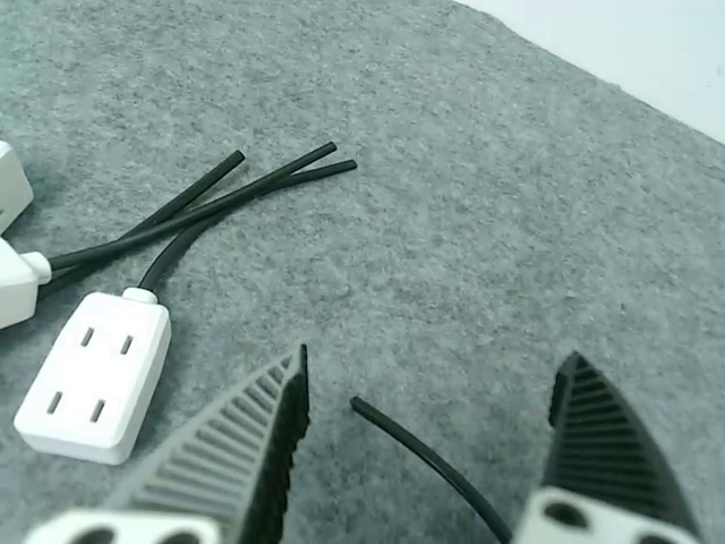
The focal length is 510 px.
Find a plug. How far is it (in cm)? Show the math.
Pixel: (84, 407)
Opposite edges: (65, 455), (127, 289)
Apparent size = √((127 − 65)² + (455 − 289)²) = 177 px
Actual size ≈ 4.9 cm
Distance = focal length × actual size / apparent size = 510 × 4.9 / 177 = 14.1 cm
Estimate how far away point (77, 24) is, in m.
0.221
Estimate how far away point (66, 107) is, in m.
0.198
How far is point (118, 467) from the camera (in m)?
0.142
